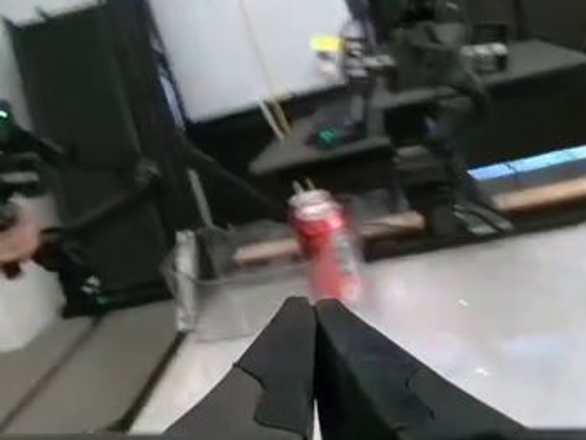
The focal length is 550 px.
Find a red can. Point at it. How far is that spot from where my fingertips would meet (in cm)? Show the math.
Where the fingertips would meet: at (316, 321), depth ~ 10.9 cm
Red can: at (319, 224), depth ~ 67.4 cm
Forward = object depth - fingertip depth = 67.4 - 10.9 = 56.5 cm
Right of the fingertips ~ 5.9 cm
Down from the fingertips ~ -2.3 cm
Distance = sqrt(forward**2 + right**2 + down**2) = sqrt(56.5**2 + 5.9**2 + (-2.3)**2) = 56.9 cm
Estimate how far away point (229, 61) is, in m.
3.104
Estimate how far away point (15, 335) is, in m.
3.052
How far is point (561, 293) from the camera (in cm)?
59.0
